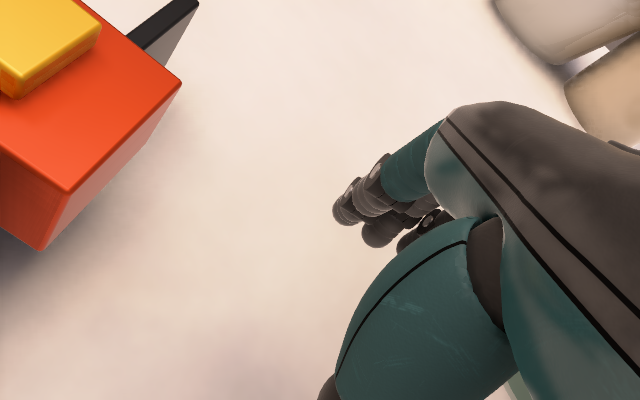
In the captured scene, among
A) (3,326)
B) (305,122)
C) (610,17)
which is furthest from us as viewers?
(610,17)

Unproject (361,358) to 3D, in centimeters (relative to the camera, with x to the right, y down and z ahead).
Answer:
(0.8, 3.0, 9.8)

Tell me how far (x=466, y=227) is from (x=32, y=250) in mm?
200

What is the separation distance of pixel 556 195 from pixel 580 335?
0.02 m

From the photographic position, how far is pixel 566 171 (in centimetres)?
8.0

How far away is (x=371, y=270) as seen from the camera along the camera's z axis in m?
0.34

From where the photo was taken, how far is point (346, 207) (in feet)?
0.66

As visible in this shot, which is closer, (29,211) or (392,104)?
(29,211)

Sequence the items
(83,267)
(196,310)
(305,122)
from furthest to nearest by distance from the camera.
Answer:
(305,122)
(196,310)
(83,267)

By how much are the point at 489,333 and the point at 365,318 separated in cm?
2.4

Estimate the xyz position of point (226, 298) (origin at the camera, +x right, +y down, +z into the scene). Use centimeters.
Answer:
(-4.8, 5.1, 26.6)

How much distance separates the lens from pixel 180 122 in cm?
30.2

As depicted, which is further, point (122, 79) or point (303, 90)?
point (303, 90)

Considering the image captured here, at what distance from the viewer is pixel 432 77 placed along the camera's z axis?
513 mm

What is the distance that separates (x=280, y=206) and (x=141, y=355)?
12.3cm

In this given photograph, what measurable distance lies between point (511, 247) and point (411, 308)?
2.1cm

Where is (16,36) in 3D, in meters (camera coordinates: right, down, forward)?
(-0.091, -0.049, 0.154)

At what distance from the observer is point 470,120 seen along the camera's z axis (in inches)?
4.69

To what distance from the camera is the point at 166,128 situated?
0.965 feet

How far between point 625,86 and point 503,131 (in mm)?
665

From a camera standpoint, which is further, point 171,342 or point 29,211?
point 171,342

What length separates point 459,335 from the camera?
0.09 meters

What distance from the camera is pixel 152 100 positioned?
188 millimetres
